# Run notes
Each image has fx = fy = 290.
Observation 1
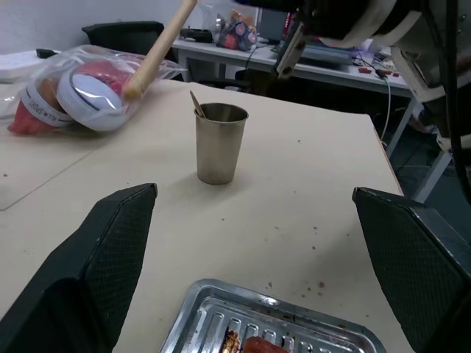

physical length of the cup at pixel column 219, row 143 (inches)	4
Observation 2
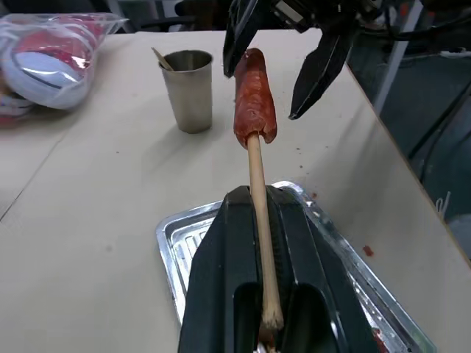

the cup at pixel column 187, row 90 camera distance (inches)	13
